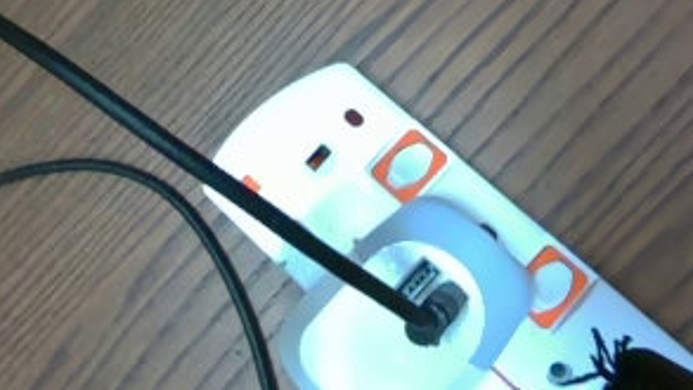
Input: How far does the white adapter seen at x=377, y=381 lie from the point of view of this shot?
Output: 216 mm from the camera.
Input: How far back from the lens is the point at x=386, y=299?
Output: It's about 174 mm away.
Input: The point at x=381, y=124 and the point at x=337, y=299: which is further from the camera?
Output: I'd go with the point at x=381, y=124.
Input: At what distance from the camera does the socket seen at x=374, y=166 appear?
Output: That's 250 mm.
Input: Please verify whether the lens is less than 600 mm from the point at x=159, y=55.
Output: yes
Input: Estimate the distance that separates the white adapter seen at x=377, y=381 and the socket seen at x=374, y=166.
Output: It comes to 68 mm.
Input: How far apart are the point at x=159, y=55 and the point at x=381, y=124 in real space, point to point?
Output: Estimated: 95 mm.
Input: How far back from the lens is the point at x=190, y=1?
Output: The depth is 285 mm.
